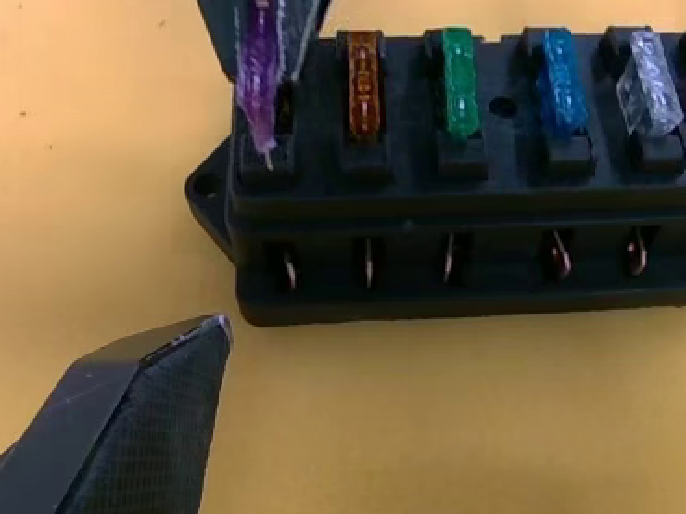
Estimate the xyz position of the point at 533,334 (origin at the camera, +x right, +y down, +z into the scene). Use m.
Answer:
(0.035, 0.014, 0.131)

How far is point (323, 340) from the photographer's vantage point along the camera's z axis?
0.132 metres

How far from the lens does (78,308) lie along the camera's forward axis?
0.452ft

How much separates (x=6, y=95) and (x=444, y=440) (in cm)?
11.9

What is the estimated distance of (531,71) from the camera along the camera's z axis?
0.125 m

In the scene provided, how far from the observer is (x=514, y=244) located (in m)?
0.122

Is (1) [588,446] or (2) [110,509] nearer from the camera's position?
(2) [110,509]

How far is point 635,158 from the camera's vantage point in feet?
0.375

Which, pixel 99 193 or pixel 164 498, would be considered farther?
pixel 99 193

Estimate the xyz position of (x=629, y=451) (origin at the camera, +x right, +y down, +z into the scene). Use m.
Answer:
(0.048, 0.033, 0.118)

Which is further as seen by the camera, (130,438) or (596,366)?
(596,366)

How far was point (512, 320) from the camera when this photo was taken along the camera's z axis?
0.133 meters

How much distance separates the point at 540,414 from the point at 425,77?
0.061 meters

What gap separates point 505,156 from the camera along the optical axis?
0.117m

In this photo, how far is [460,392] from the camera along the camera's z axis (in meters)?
0.126

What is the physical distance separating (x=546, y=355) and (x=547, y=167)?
3.5cm

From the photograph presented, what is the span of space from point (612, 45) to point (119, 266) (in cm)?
9.8

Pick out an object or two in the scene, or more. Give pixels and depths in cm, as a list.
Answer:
- black fuse box [490,192]: 11.4 cm
- purple fuse [260,78]: 10.2 cm
